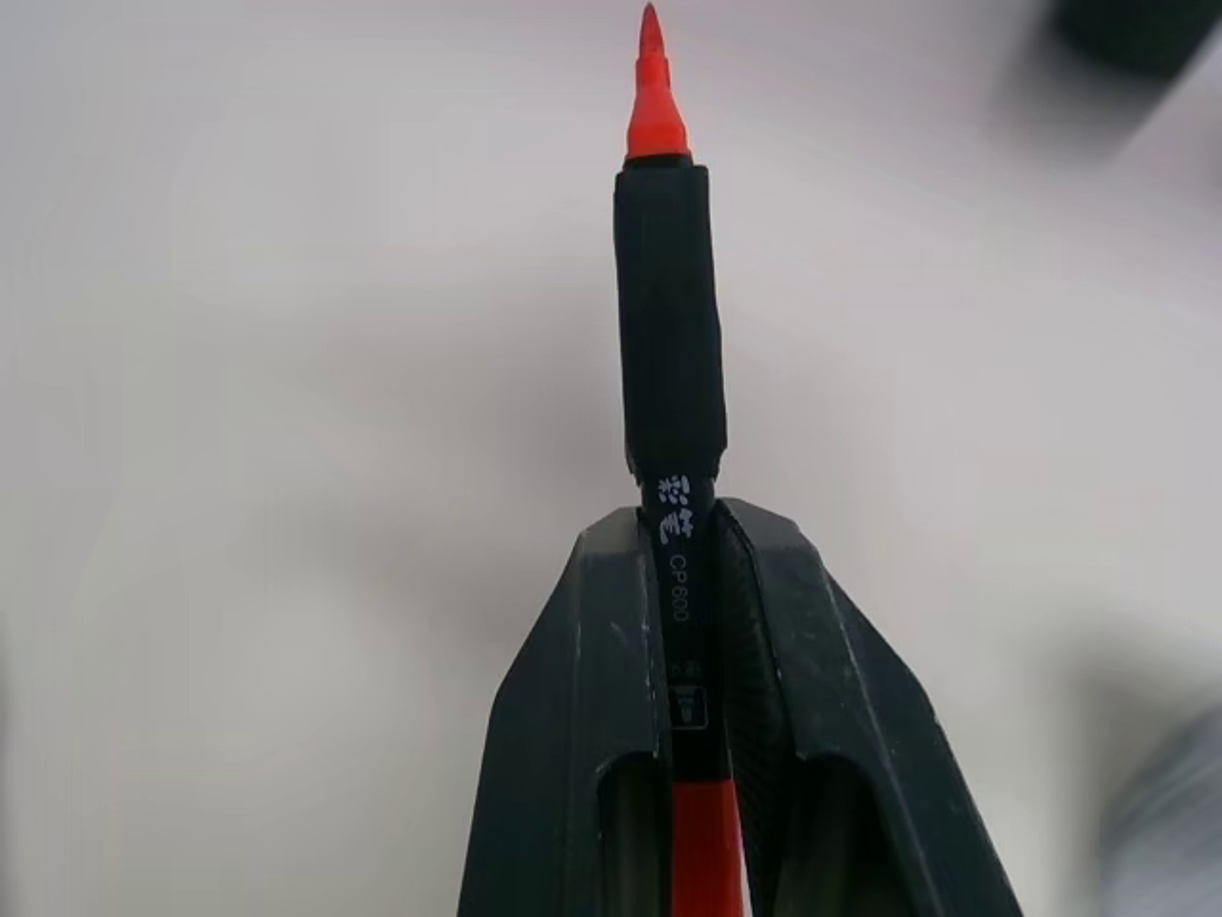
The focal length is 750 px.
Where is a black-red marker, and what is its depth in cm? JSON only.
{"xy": [663, 239], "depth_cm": 9.6}
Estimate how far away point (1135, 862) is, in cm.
14.1
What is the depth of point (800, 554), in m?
0.08
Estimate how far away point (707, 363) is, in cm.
9.4
